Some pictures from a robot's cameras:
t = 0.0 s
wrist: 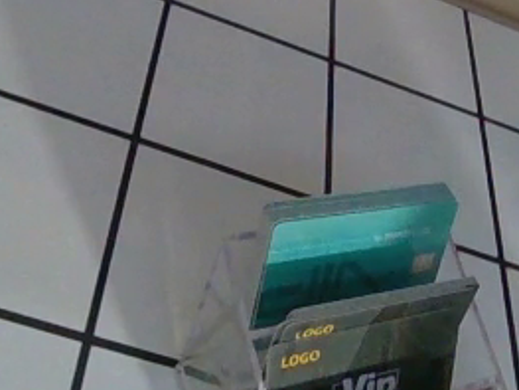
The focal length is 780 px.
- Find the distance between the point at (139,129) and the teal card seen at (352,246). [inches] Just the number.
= 5
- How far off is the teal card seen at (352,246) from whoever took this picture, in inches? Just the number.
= 12
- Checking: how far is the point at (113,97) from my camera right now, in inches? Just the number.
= 14
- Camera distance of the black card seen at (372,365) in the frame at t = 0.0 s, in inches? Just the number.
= 11
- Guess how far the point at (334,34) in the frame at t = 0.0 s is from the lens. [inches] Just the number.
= 18
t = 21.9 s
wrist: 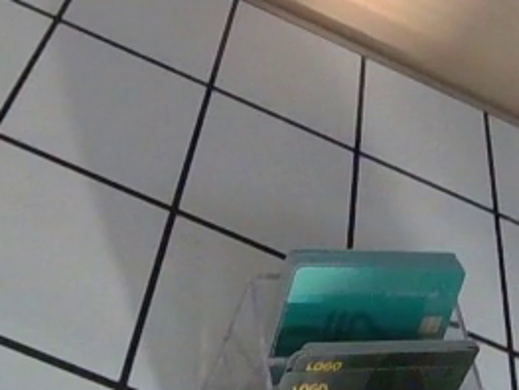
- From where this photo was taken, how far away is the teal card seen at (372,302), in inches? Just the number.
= 13
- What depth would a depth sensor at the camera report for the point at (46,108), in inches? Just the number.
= 16
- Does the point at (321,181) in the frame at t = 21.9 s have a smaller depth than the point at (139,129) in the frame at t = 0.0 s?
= No
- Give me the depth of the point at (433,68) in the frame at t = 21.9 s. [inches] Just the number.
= 24
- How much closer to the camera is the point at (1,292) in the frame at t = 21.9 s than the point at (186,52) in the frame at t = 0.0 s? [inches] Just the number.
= 3
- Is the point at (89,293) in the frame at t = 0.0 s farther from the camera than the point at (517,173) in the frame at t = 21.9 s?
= No
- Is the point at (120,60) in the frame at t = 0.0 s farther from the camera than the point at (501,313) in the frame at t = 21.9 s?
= No
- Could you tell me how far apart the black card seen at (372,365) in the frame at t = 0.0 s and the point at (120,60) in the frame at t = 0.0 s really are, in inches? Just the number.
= 8
